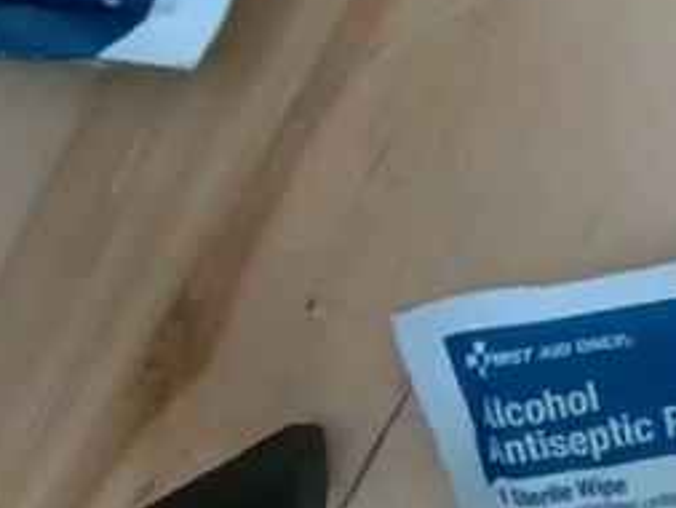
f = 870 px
The distance separating the point at (x=404, y=159) and the square white-and-blue packet at pixel (x=621, y=453) is roughly 4 centimeters.
The real-world distance between the point at (x=166, y=263) and the point at (x=541, y=25) is approximately 5 centimeters.
A string stretched from the point at (x=241, y=442) to the point at (x=129, y=52) would measure 5 centimeters.
The square white-and-blue packet at pixel (x=621, y=453) is at a depth of 10 centimeters.
The camera sees the point at (x=541, y=25) at a depth of 10 centimeters.
The picture puts the point at (x=447, y=121) at a depth of 10 centimeters.
